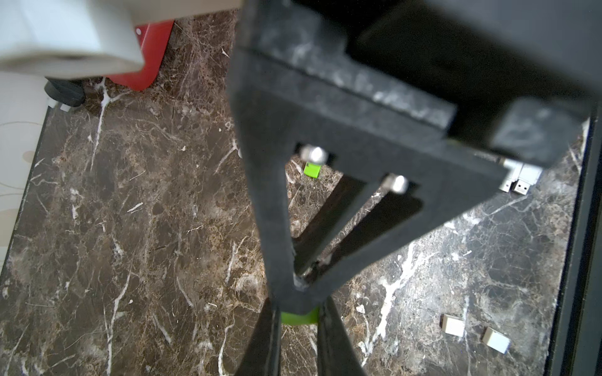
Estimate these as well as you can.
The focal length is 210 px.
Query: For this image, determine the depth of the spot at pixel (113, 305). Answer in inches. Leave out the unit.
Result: 11.4
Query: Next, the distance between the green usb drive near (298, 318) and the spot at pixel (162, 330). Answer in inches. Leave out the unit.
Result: 11.3
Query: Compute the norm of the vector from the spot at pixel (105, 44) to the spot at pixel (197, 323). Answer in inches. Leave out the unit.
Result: 12.0
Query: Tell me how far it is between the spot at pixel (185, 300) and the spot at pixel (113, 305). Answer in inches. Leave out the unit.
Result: 4.3
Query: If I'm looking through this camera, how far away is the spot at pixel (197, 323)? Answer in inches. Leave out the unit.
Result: 10.7
